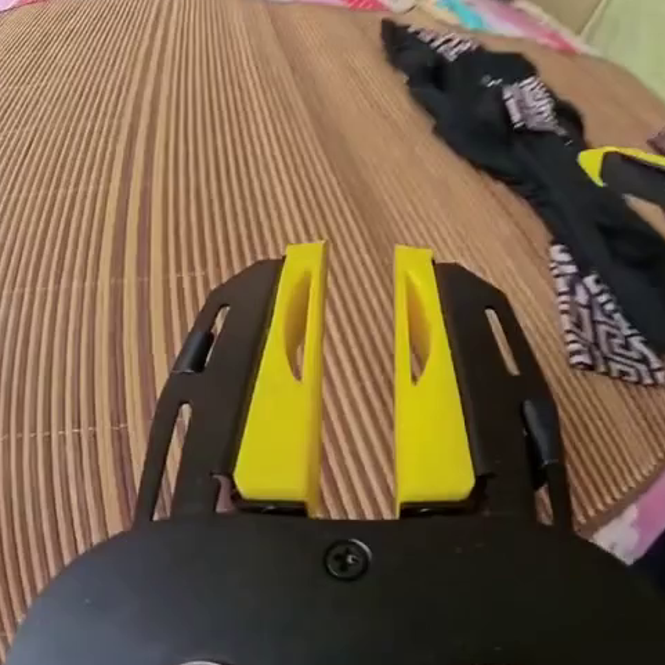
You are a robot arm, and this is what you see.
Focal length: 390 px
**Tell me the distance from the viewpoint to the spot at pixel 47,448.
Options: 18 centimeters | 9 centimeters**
18 centimeters

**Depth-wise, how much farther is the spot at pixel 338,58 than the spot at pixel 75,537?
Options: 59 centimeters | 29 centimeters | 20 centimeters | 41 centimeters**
29 centimeters

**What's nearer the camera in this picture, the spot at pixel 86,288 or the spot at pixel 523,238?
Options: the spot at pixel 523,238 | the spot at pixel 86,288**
the spot at pixel 86,288

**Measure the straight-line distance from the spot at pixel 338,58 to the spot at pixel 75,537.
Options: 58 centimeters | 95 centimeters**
58 centimeters

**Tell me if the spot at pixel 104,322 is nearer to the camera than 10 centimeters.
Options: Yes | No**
No

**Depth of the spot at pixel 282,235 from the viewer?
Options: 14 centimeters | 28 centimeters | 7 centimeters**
28 centimeters

